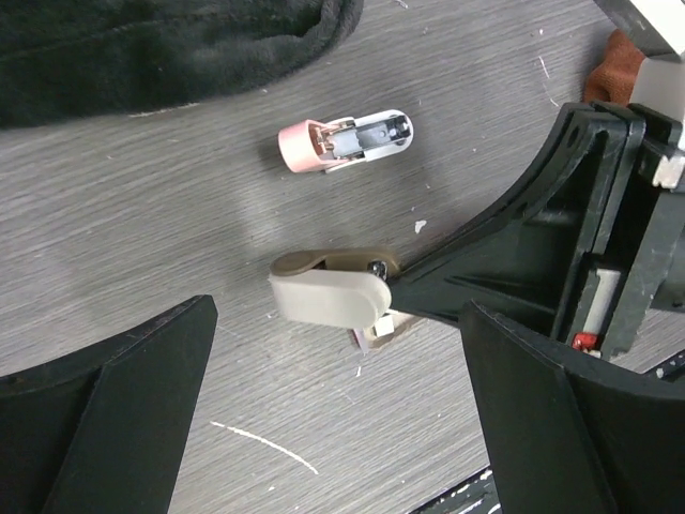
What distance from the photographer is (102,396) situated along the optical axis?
0.260ft

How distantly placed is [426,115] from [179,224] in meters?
0.174

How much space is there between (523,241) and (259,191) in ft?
0.504

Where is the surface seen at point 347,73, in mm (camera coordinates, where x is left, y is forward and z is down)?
(-3, 265, -117)

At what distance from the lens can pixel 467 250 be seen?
0.183 metres

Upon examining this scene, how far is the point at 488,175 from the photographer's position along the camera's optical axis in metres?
0.299

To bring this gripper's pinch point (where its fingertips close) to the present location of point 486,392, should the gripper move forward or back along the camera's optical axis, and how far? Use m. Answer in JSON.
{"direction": "back", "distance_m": 0.026}

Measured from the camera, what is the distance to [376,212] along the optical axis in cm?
27.7

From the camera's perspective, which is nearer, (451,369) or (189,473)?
(189,473)

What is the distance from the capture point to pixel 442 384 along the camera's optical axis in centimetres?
30.0

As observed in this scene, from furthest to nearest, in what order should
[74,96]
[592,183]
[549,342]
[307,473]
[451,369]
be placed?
[451,369]
[307,473]
[74,96]
[592,183]
[549,342]

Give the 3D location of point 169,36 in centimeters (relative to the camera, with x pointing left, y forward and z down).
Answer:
(7.9, 18.9, -10.1)

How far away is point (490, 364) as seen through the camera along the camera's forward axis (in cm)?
12.1

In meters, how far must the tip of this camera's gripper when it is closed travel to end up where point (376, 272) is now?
0.061

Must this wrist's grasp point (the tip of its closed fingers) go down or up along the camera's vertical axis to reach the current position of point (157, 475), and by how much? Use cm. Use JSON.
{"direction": "down", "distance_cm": 3.7}

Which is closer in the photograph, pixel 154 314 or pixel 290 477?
pixel 154 314

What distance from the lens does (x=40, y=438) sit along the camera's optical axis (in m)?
0.063

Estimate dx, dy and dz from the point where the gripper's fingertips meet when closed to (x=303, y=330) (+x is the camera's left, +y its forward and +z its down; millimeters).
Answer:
(23, 119, 29)

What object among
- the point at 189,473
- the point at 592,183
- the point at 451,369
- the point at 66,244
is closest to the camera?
the point at 592,183

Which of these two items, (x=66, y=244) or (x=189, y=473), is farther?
(x=189, y=473)

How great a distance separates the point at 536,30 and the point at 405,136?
0.462ft

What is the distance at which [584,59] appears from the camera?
315mm

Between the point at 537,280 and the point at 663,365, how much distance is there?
27.7 centimetres

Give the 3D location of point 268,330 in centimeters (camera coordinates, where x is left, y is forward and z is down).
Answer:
(4.7, 26.3, 4.5)

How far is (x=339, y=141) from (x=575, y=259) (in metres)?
0.143

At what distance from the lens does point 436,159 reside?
286 mm

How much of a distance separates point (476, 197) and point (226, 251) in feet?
0.575
